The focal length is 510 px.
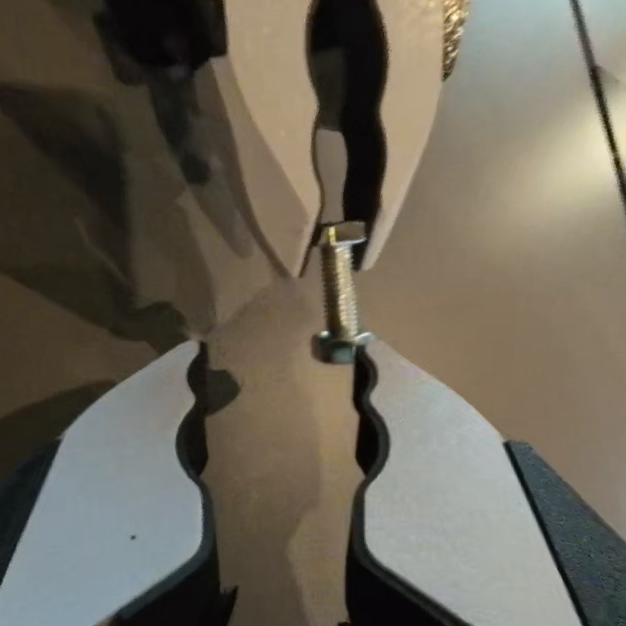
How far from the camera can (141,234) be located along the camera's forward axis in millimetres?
173

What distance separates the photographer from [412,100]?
0.154 metres

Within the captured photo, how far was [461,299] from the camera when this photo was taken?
269mm

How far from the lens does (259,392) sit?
17.7 cm

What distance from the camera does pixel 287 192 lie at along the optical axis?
0.135 m

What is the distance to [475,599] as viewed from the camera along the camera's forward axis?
0.200ft

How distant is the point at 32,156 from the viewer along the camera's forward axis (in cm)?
16.0

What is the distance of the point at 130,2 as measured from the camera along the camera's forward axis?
184 mm
